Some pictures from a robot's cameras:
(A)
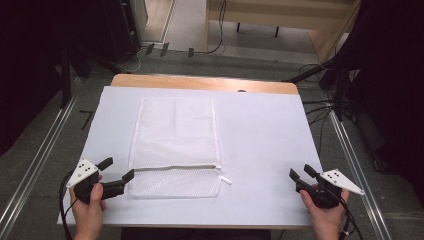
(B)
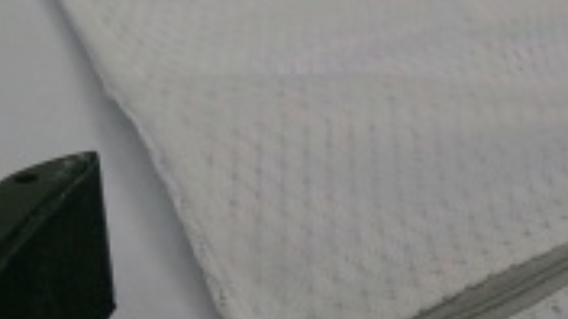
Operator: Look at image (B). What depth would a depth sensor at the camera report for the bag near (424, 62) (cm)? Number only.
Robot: 26.0
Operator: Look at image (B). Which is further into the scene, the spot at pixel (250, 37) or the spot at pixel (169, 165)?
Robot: spot at pixel (250, 37)
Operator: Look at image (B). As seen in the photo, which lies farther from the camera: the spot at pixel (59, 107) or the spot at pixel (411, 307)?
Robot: spot at pixel (59, 107)
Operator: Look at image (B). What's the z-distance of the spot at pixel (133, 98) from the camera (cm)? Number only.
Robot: 22.1
